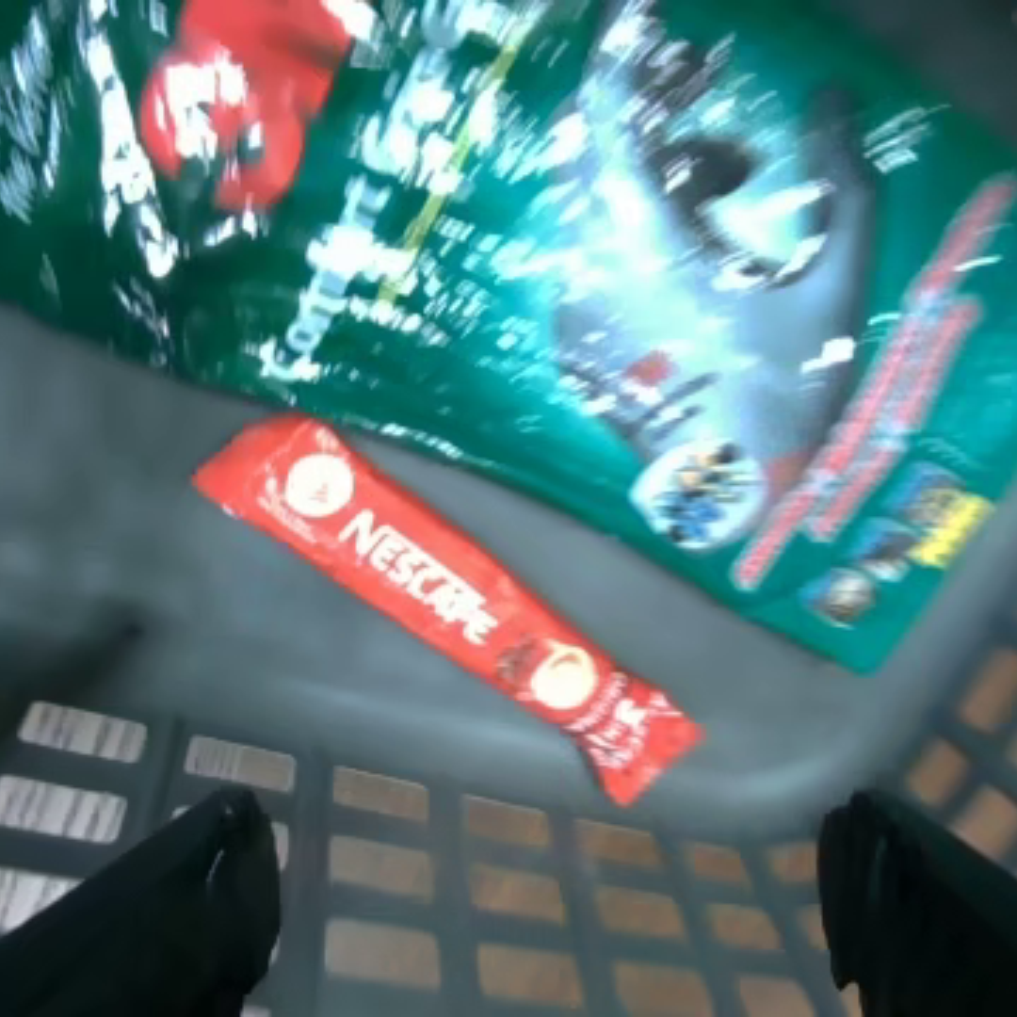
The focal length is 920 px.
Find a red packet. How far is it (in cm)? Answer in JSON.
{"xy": [286, 478], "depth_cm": 21.2}
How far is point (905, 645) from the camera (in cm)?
28.0
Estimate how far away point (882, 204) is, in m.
0.209
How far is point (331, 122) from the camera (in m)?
0.182
